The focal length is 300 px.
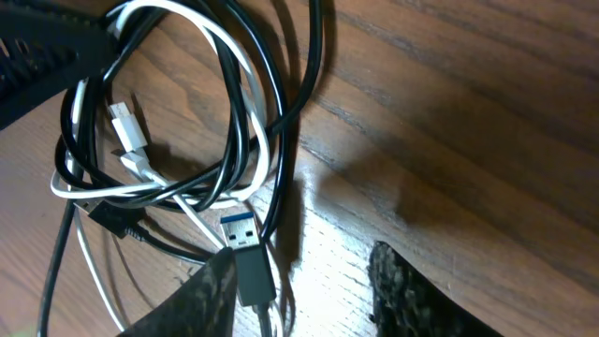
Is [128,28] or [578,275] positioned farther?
[128,28]

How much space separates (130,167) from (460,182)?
0.141 m

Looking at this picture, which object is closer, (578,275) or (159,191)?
(578,275)

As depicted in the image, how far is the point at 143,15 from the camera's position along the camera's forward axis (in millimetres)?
133

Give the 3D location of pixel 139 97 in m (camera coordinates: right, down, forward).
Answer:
(-0.077, -0.034, 0.147)

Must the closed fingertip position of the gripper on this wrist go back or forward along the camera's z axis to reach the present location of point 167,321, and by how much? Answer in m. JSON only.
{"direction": "back", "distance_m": 0.036}

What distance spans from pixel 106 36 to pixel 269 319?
5.49 inches

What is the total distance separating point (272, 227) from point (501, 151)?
0.281ft

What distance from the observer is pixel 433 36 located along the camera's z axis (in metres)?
0.095

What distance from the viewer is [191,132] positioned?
13.9 cm

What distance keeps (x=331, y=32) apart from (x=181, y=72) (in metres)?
0.070

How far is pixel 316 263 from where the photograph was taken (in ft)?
0.411

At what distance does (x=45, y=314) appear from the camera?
21.5 cm

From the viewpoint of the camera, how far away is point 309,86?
110 mm

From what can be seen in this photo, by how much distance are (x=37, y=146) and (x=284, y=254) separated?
174mm

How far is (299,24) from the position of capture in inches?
4.36

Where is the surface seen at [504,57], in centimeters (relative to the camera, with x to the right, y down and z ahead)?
(6.1, -3.2, 8.9)

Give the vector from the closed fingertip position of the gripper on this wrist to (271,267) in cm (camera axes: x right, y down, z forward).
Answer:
(-1.1, 1.0, 4.0)

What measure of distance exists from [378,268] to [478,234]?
0.040 meters

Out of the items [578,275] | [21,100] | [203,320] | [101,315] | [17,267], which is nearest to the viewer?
[203,320]

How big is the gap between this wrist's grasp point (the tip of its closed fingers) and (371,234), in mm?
35

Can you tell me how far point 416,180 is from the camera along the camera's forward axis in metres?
0.104

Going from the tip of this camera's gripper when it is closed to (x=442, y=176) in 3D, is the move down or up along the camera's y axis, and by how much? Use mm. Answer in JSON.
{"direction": "up", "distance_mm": 32}

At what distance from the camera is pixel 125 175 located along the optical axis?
16.1 cm

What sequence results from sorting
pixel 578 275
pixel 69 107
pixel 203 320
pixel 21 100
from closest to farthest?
pixel 203 320
pixel 578 275
pixel 21 100
pixel 69 107

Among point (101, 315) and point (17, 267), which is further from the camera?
point (17, 267)

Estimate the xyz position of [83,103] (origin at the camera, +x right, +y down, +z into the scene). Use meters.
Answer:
(-0.107, -0.032, 0.151)
